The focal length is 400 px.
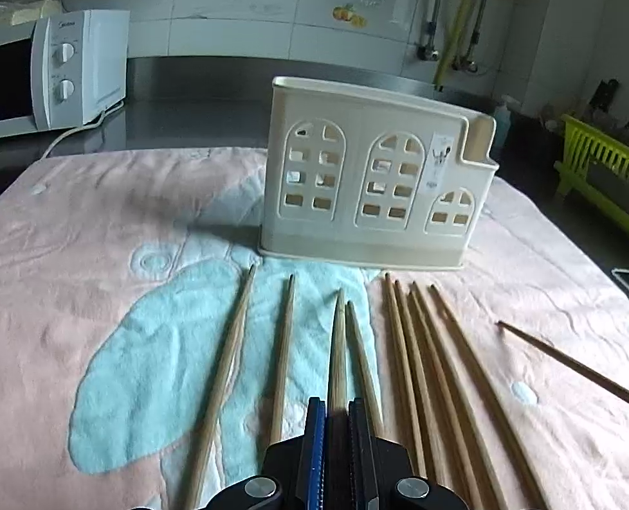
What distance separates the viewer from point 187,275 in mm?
303

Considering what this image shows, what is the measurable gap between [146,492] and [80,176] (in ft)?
1.414

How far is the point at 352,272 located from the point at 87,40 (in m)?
0.691

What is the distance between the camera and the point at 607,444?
0.655 feet

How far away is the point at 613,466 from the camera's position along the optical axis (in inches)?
7.30

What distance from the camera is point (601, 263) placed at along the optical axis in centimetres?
50.8

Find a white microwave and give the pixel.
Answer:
(20, 81)

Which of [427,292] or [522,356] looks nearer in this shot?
[522,356]

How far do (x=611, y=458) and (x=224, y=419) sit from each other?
26.0 cm

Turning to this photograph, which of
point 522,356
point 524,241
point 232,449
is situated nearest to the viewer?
point 232,449

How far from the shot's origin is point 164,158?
20.50 inches

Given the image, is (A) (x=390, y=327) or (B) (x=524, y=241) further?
(B) (x=524, y=241)

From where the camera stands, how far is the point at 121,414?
189 millimetres

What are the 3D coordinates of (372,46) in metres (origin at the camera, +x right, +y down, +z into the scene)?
(0.156, -0.610, 1.031)

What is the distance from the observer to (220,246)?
34.4cm

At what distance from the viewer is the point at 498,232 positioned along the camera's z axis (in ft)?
1.515

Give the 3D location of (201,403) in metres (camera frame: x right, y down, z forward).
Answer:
(-0.065, 0.082, 0.207)

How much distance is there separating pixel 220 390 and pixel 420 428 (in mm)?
119

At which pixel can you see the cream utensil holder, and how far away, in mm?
[374, 184], 313 mm
